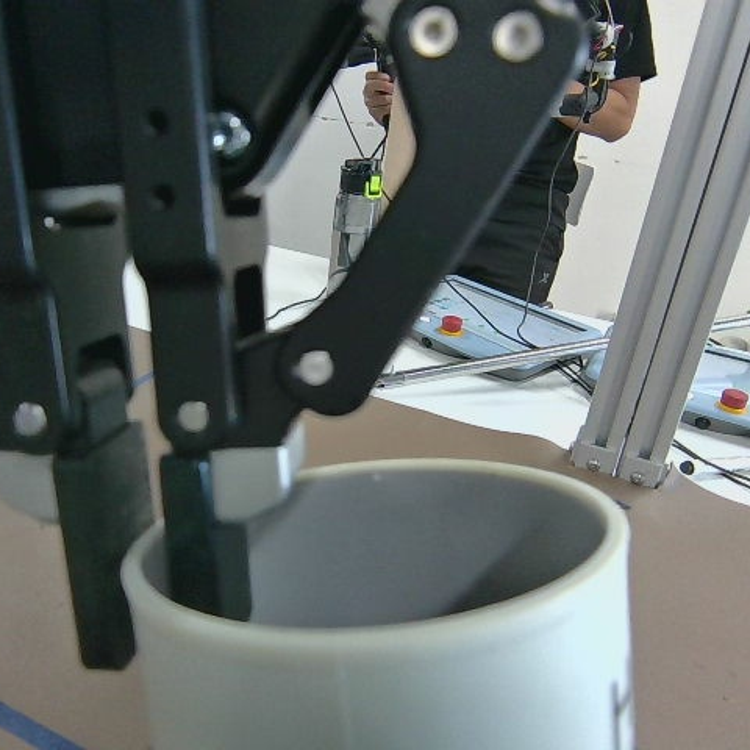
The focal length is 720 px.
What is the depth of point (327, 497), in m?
0.15
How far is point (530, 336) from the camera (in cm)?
102.2
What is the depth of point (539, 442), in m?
0.59
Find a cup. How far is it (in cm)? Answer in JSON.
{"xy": [441, 600], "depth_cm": 15.8}
